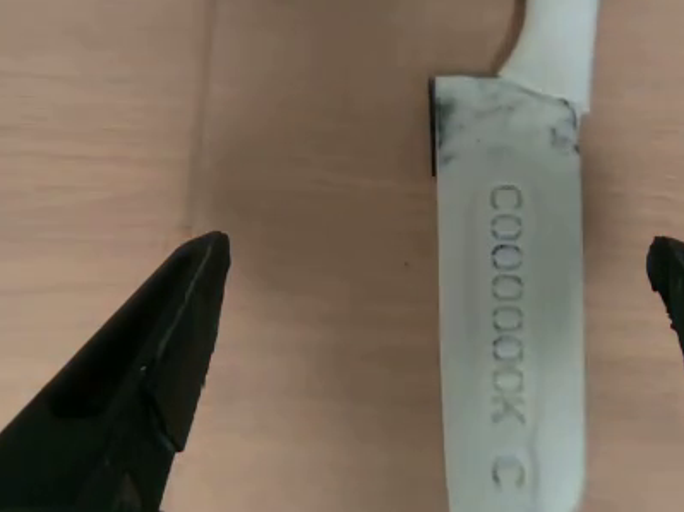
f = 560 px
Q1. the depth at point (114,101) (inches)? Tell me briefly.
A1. The distance from the camera to point (114,101) is 7.2 in.

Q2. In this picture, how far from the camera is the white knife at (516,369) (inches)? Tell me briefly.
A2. The distance between the lens and the white knife at (516,369) is 5.9 in.

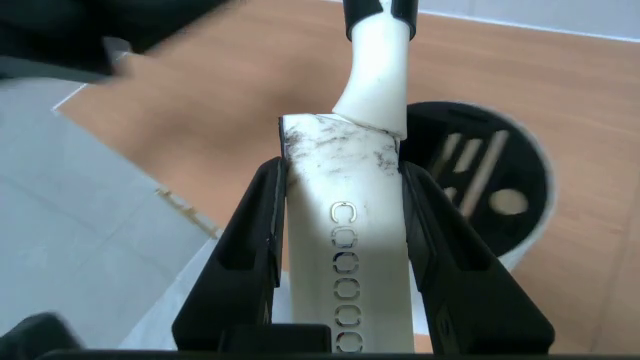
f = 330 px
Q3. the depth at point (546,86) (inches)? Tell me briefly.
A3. The distance from the camera to point (546,86) is 19.3 in.

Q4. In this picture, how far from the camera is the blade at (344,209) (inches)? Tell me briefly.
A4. The distance between the lens and the blade at (344,209) is 5.0 in.

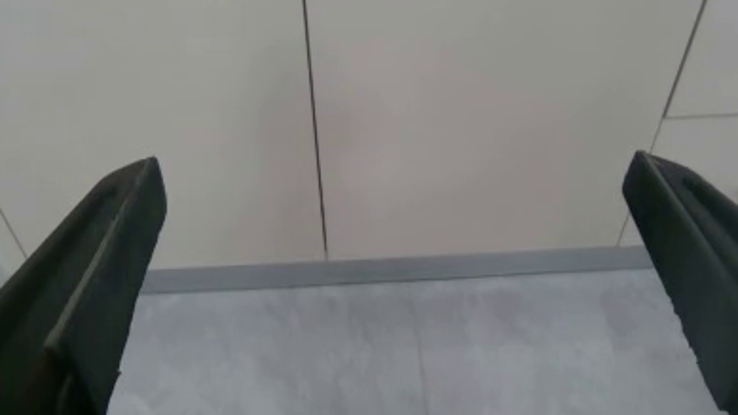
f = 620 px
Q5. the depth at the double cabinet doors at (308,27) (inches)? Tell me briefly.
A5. The distance from the camera to the double cabinet doors at (308,27) is 23.9 in.

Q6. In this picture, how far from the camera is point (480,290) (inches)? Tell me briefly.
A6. The distance between the lens and point (480,290) is 36.7 in.

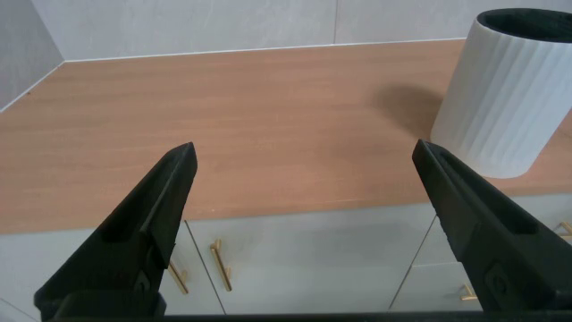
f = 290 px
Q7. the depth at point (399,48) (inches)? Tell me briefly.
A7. The distance from the camera to point (399,48) is 31.8 in.

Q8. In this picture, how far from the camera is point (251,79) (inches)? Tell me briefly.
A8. The distance between the lens and point (251,79) is 26.8 in.

